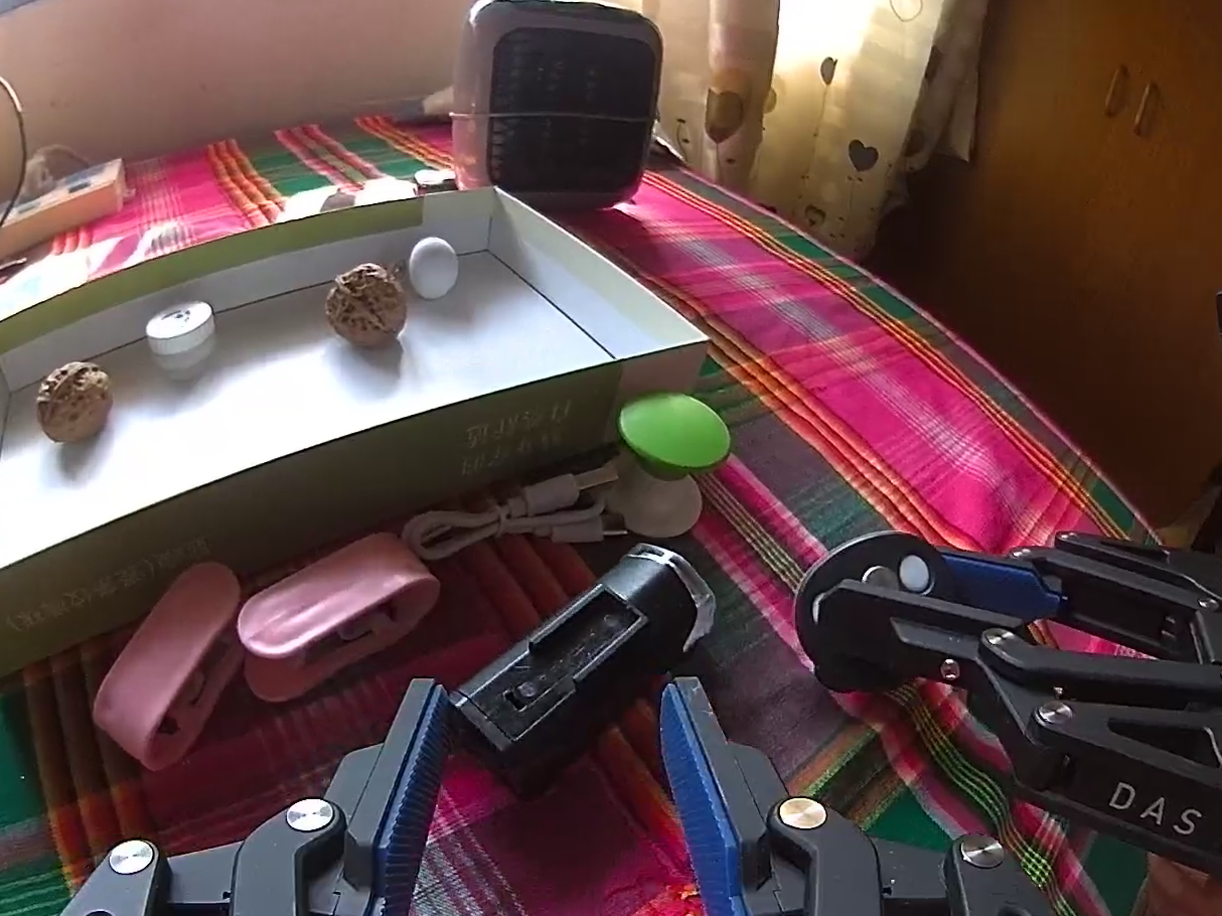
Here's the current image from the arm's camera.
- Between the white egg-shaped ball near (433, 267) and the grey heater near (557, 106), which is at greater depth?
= grey heater
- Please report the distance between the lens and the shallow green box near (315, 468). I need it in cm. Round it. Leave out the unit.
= 14
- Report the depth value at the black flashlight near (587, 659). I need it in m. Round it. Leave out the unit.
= 0.13
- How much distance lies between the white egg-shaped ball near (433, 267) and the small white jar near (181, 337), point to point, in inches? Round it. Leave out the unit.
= 4
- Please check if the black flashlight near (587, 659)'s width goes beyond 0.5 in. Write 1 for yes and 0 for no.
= 1
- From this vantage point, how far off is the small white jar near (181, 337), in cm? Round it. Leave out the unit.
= 19
